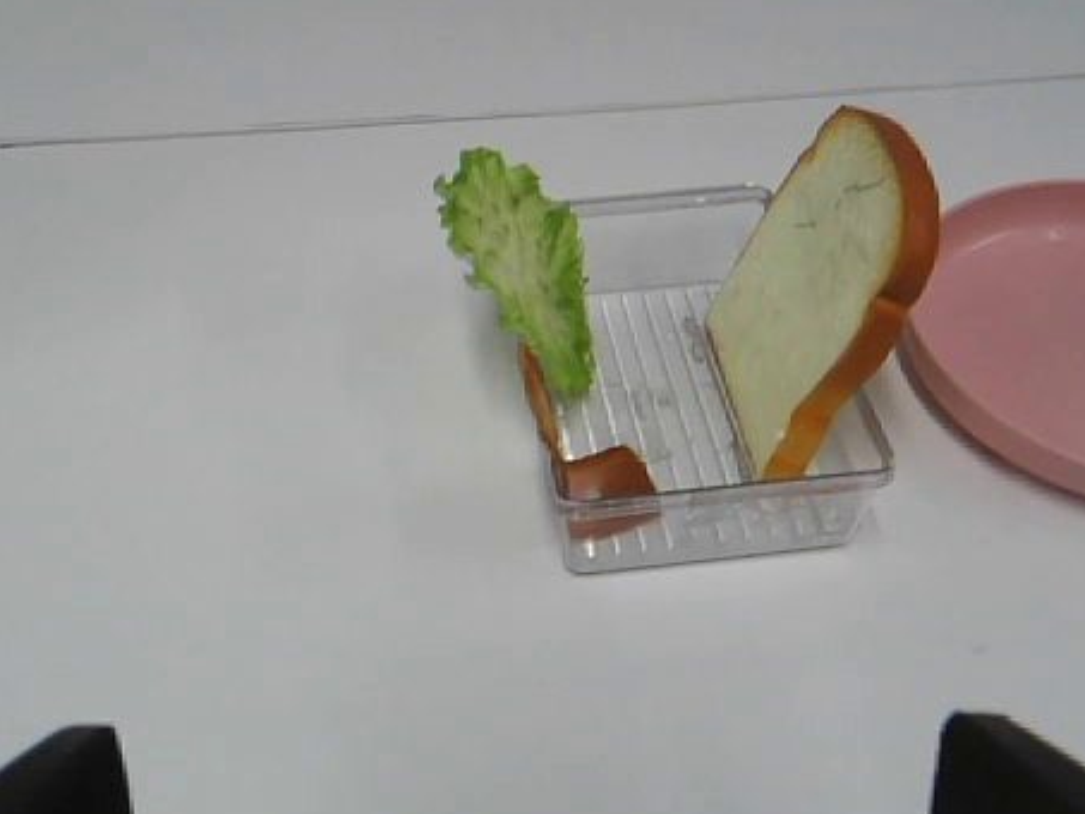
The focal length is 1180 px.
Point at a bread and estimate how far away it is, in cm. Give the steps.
Pixel: (827, 278)
Edges: (740, 432), (910, 138)
Size in the image = sqrt((910 - 740)**2 + (432 - 138)**2) = 340 px
True size ~ 13.9 cm
Distance = focal length * true size / size in the image = 1180 * 13.9 / 340 = 48.2 cm
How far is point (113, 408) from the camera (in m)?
0.538
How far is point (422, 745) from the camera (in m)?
0.427
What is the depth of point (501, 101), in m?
0.712
